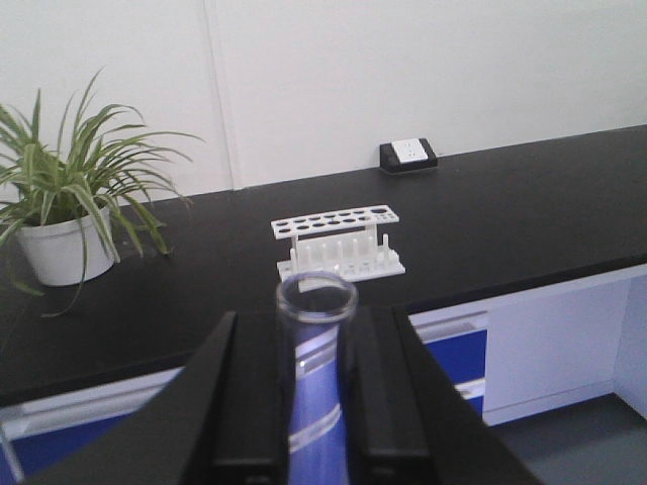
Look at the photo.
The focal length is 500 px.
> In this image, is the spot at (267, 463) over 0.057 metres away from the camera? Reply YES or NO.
YES
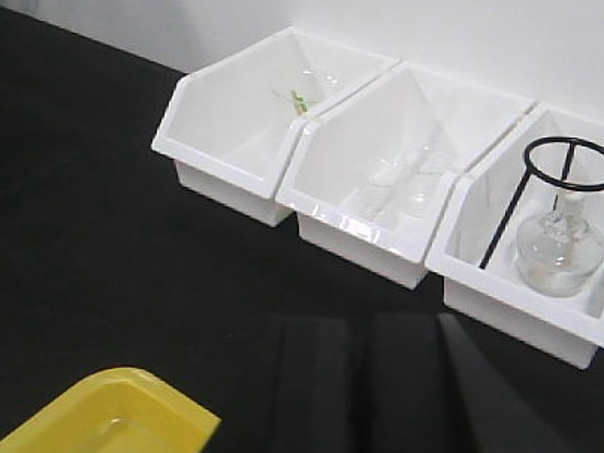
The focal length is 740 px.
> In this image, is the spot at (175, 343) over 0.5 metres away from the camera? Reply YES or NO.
YES
